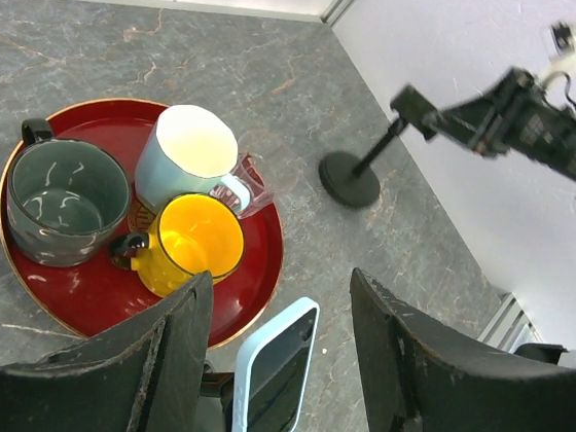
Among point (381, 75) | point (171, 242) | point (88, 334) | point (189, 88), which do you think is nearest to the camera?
point (88, 334)

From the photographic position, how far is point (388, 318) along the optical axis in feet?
0.313

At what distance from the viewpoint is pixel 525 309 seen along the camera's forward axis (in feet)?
2.707

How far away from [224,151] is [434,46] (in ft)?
1.977

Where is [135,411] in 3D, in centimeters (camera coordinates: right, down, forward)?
(-2.7, 3.5, 7.1)

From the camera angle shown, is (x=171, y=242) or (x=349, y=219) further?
(x=349, y=219)

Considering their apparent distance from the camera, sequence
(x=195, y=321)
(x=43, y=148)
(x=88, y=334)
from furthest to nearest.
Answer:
1. (x=88, y=334)
2. (x=43, y=148)
3. (x=195, y=321)

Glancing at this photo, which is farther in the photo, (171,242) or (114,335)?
(171,242)

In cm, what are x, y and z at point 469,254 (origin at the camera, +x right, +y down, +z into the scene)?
(36.7, 7.8, 81.1)

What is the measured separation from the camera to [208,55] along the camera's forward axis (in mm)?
627

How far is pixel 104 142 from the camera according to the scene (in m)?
0.456

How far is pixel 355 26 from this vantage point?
90.3 cm

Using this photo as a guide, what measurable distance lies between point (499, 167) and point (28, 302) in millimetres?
791

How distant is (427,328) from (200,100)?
542 millimetres

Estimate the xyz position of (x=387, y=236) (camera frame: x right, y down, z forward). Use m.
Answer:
(0.168, 0.034, 0.683)

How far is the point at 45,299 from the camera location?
349 millimetres

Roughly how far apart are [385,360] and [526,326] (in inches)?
34.44

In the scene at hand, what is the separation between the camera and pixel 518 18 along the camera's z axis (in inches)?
27.67

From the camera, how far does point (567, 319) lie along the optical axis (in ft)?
2.558

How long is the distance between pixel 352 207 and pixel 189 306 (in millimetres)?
563

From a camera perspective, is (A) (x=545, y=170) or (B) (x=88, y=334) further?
(A) (x=545, y=170)

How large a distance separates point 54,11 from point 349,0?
61.3 cm

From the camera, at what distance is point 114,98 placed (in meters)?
0.460
